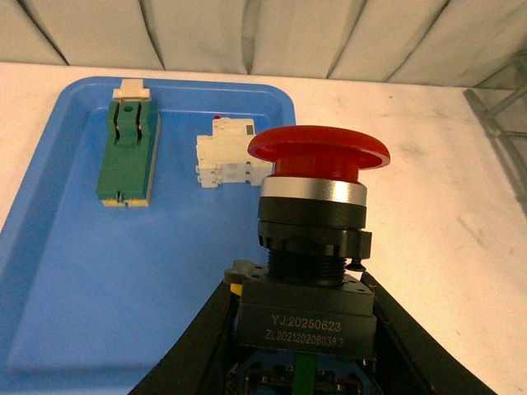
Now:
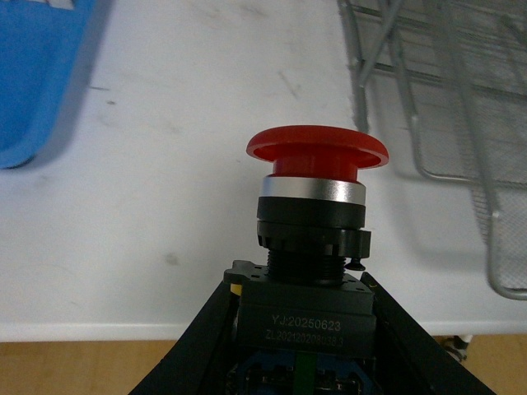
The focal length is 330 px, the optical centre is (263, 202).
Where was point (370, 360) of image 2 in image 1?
on the gripper
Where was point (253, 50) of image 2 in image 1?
hidden
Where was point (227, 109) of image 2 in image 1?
hidden
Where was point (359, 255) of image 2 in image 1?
on the gripper
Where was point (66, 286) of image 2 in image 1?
out of view
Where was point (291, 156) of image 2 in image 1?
moved
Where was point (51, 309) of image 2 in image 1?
out of view
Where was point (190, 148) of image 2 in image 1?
hidden
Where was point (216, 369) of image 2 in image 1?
on the gripper
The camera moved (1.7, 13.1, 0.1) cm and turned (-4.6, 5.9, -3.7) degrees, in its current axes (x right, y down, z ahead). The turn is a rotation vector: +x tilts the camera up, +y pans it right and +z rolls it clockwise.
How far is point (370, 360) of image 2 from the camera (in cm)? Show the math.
Same point in image 1: it moves with the camera, so can't triangulate
Estimated depth ≈ 7.4 cm
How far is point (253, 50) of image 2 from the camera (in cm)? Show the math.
Same point in image 1: hidden, so can't triangulate
Estimated depth ≈ 35.1 cm
